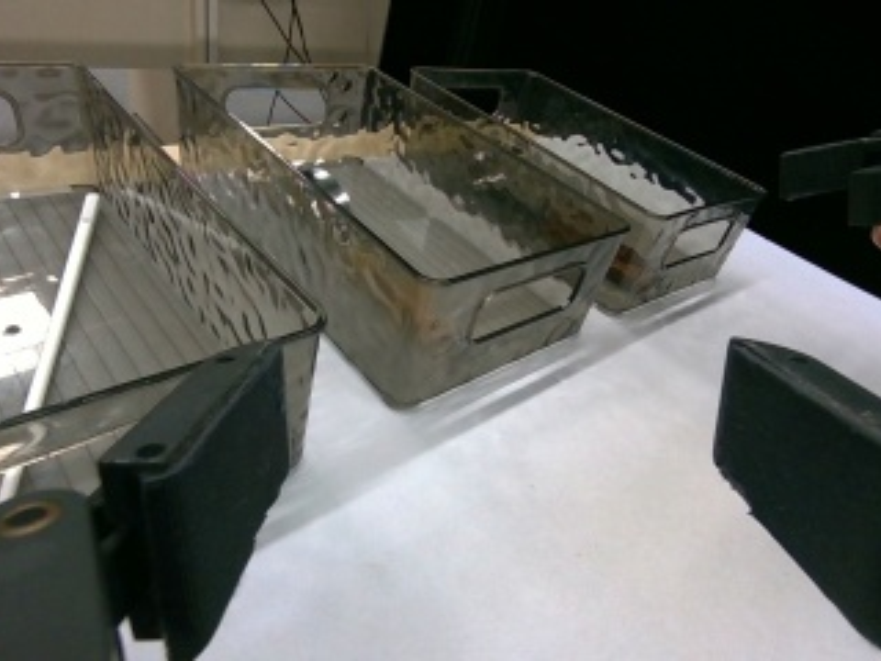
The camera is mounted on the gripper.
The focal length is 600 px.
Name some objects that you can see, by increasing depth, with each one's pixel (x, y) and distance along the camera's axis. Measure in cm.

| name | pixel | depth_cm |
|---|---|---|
| transparent gray plastic bin | [684, 210] | 37.2 |
| transparent gray plastic bin | [436, 257] | 40.7 |

